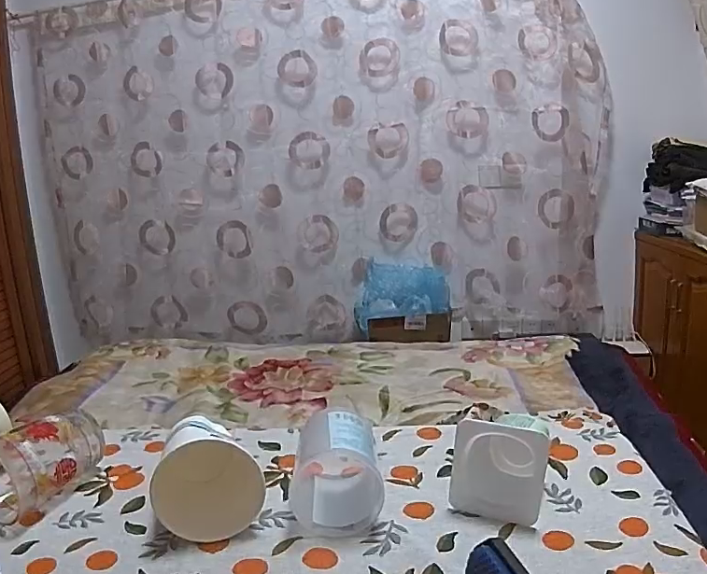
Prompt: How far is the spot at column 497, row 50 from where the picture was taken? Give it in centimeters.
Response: 207.8 cm

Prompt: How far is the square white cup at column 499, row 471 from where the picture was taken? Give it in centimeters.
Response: 34.4 cm

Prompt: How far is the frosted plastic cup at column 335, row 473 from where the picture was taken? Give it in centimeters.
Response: 33.0 cm

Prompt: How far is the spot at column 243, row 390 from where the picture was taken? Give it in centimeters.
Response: 132.2 cm

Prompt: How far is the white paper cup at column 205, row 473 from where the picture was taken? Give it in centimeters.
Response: 32.3 cm

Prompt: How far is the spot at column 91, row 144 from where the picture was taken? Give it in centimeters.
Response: 219.7 cm

